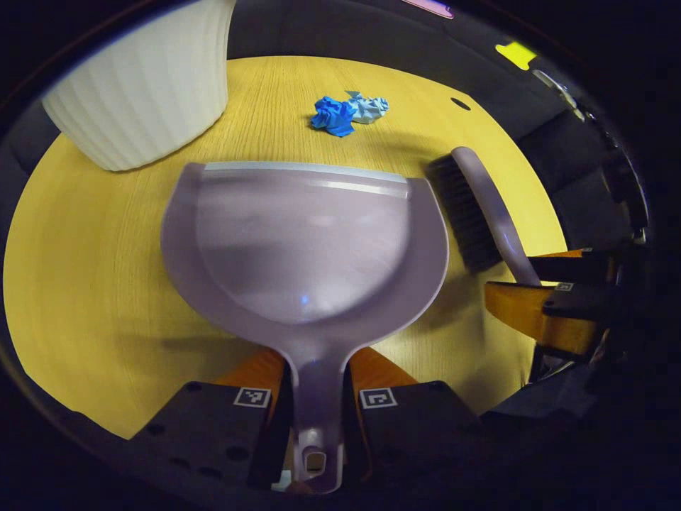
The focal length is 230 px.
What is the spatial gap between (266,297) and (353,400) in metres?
0.094

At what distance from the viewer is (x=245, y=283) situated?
14.0 cm

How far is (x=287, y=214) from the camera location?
0.156 meters

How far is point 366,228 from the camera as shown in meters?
0.167

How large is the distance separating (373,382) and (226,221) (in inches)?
5.71

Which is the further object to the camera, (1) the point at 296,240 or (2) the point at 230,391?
(1) the point at 296,240

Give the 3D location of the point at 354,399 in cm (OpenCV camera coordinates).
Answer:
(0.7, 6.5, 7.4)

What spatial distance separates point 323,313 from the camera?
144 millimetres

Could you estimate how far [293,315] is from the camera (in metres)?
0.140

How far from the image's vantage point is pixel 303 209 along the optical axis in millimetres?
159

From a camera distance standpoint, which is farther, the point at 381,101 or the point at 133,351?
the point at 381,101

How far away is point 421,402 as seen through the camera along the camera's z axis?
6.4 cm

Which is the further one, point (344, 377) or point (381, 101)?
point (381, 101)

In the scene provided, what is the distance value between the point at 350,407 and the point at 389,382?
0.075 feet

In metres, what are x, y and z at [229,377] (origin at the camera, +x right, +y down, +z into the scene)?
(-0.050, 0.066, 0.082)

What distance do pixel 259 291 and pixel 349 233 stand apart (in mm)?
78

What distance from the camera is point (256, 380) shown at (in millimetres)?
83

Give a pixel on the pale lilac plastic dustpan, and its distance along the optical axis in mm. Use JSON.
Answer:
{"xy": [301, 241], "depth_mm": 156}
